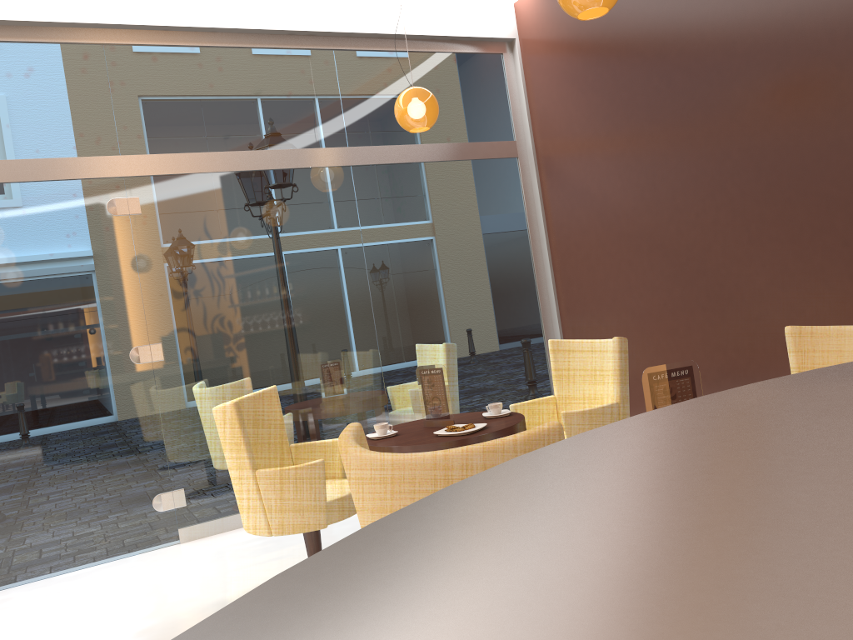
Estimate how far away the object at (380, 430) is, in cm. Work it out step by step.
Opposite edges: (366, 436), (397, 431)
True span ≈ 16.9 cm
Apparent span = √((397 - 366)² + (436 - 431)²) = 31 px
Focal length ≈ 740 px
Distance = focal length · true span / apparent span = 740 · 16.9 / 31 = 403.4 cm
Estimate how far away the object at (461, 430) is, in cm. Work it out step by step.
Opposite edges: (434, 431), (484, 427)
True span ≈ 25.4 cm
Apparent span = √((484 - 434)² + (431 - 427)²) = 50 px
Distance = focal length · true span / apparent span = 740 · 25.4 / 50 = 375.9 cm
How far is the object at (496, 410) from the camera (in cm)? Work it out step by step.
Opposite edges: (482, 414), (511, 411)
True span ≈ 15.9 cm
Apparent span = √((511 - 482)² + (414 - 411)²) = 29 px
Distance = focal length · true span / apparent span = 740 · 15.9 / 29 = 405.7 cm
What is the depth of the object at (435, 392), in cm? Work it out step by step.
Opposite edges: (428, 365), (437, 419)
True span ≈ 29.2 cm
Apparent span = √((437 - 428)² + (419 - 365)²) = 55 px
Distance = focal length · true span / apparent span = 740 · 29.2 / 55 = 392.9 cm
